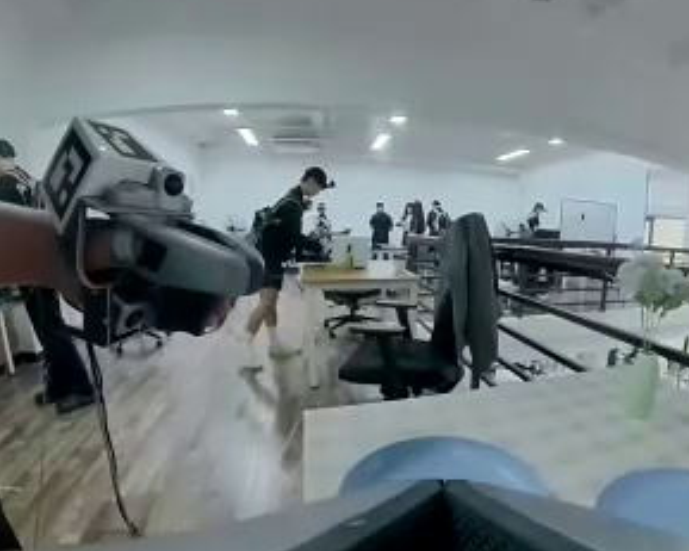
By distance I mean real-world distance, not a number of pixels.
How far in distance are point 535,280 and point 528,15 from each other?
2.97 m

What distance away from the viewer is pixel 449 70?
3.19 m

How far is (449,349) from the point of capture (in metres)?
1.53

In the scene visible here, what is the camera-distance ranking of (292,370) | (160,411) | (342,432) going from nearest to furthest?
(342,432) → (160,411) → (292,370)

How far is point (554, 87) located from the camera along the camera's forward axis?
3201mm

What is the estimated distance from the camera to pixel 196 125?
5270mm

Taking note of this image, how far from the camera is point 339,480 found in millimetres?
457

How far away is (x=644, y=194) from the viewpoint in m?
4.13

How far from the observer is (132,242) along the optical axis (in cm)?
23.2

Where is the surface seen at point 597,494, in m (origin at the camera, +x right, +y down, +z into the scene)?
(0.312, 0.288, 0.339)

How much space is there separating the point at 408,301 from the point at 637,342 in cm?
132.3

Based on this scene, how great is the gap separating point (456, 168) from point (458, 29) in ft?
7.88

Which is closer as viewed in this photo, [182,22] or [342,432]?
[342,432]

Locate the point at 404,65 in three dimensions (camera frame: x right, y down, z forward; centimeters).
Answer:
(47.2, -199.1, 318.0)

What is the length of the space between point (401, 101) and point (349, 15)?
3.028 feet

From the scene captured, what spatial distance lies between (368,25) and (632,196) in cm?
445.6

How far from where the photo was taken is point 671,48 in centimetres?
263.8

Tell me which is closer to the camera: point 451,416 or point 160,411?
point 451,416

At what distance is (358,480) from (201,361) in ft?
10.12

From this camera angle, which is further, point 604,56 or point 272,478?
point 604,56

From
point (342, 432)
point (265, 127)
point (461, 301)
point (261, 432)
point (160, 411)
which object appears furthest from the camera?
point (265, 127)

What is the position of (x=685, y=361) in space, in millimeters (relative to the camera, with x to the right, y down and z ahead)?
(854, 212, 637)

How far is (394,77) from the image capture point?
127.37 inches
